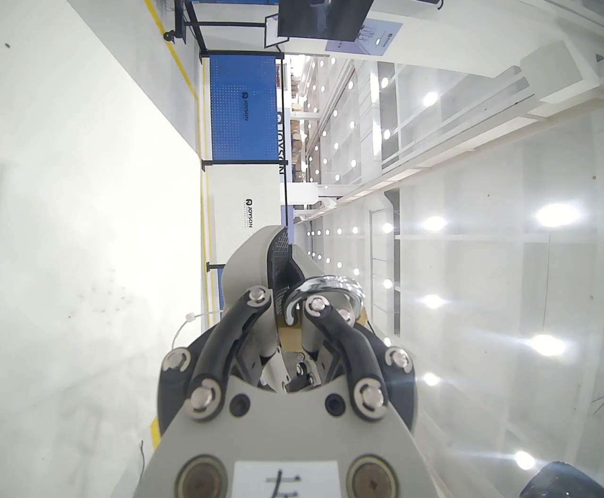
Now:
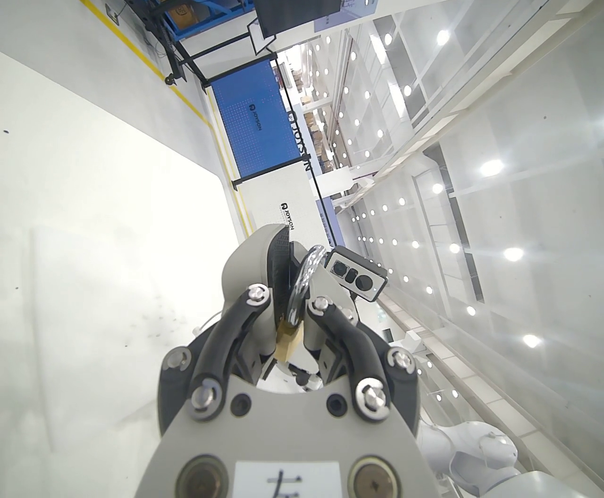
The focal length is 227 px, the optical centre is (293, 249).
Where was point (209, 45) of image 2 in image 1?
[221, 18]
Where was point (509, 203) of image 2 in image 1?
[440, 257]
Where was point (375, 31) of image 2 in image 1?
[376, 71]
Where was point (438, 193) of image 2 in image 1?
[387, 232]
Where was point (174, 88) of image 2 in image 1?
[171, 45]
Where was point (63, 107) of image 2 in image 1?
[74, 39]
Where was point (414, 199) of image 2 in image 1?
[365, 231]
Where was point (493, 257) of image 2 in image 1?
[416, 300]
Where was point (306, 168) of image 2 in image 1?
[280, 171]
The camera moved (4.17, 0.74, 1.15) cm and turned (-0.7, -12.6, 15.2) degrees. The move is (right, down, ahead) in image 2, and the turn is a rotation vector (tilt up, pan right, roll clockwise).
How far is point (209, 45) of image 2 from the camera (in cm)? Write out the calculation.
In image 1: (221, 18)
Lens distortion: too large to triangulate
Depth by eye ≈ 227.9 cm
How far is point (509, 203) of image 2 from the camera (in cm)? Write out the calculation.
In image 1: (440, 257)
Lens distortion: too large to triangulate
Depth by eye ≈ 351.2 cm
